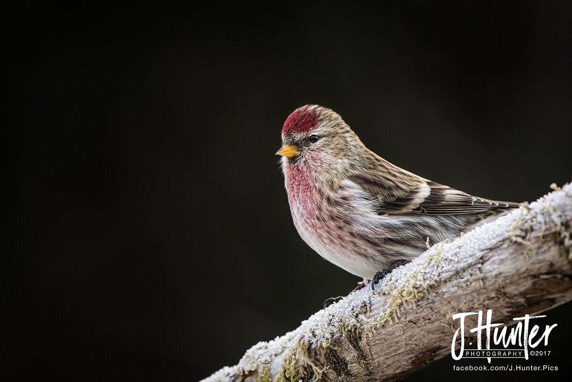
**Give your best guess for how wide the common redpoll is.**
Best guess: 1.8 in.

